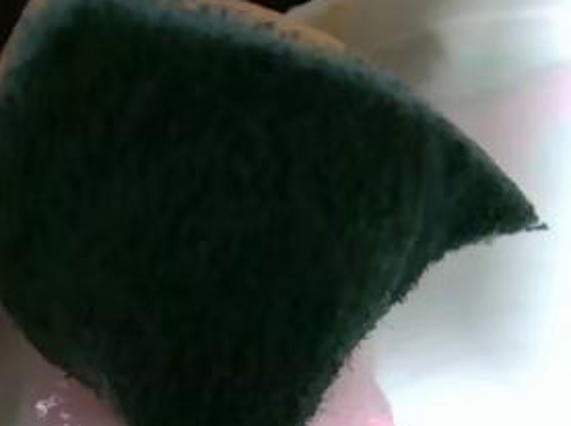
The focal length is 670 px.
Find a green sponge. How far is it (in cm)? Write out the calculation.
Position in the image: (217, 237)
Endpoints: (59, 365), (340, 47)
Apparent size = sqrt((340 - 59)^2 + (365 - 47)^2) = 424 px
True size ≈ 4.6 cm
Depth = focal length * true size / apparent size = 670 * 4.6 / 424 = 7.3 cm
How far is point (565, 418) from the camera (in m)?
0.114
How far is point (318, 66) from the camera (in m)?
0.068
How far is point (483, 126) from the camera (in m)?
0.098
